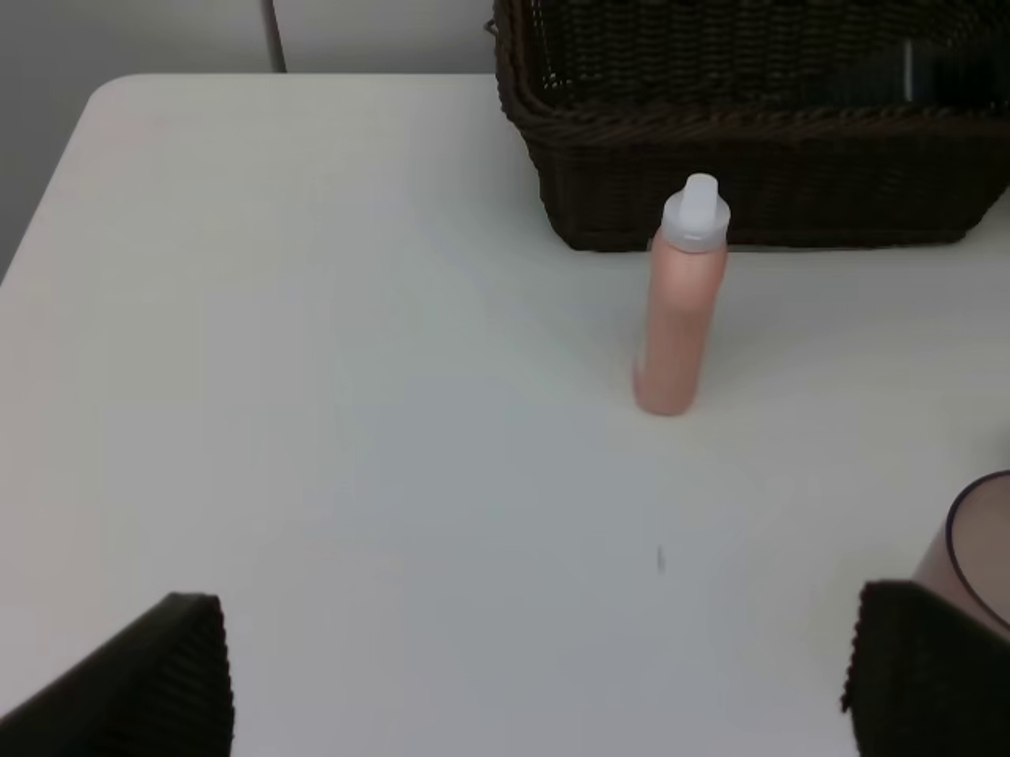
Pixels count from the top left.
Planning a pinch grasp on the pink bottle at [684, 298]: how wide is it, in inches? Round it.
Probably around 1 in.
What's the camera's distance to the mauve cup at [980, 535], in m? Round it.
Estimated at 0.32 m.
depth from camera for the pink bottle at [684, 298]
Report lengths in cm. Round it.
41 cm.
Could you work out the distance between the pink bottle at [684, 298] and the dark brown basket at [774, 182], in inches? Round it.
5 in
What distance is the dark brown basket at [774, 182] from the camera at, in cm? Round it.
Maybe 50 cm.
